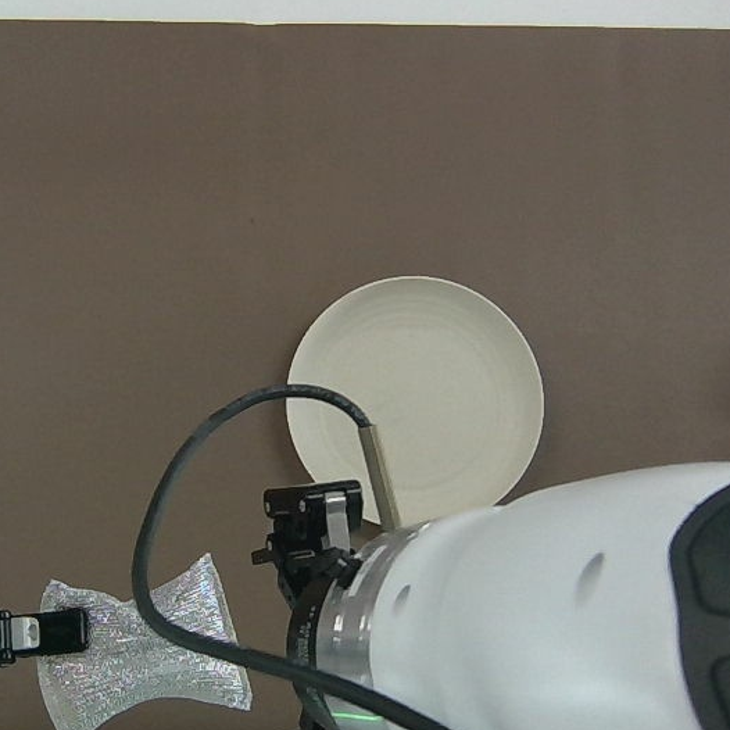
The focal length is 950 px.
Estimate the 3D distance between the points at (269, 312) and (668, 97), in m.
0.424
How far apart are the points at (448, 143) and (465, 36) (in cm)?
10.3
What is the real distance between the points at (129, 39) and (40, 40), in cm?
8.3
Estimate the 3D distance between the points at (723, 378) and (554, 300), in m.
0.166
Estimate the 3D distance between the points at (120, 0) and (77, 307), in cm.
30.0
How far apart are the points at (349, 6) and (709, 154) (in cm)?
36.6
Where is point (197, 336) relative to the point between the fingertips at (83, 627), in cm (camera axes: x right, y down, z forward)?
4.7, -19.3, 35.0
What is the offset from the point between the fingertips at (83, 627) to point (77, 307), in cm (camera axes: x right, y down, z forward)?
-6.4, -22.0, 35.2
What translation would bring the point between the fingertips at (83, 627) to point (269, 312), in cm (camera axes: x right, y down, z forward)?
11.3, -21.5, 35.4
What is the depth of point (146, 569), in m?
0.842
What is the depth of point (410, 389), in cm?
85.0
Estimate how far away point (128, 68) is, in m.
0.891
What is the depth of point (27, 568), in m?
0.848
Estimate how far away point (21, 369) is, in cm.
86.9
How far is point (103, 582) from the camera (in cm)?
84.4
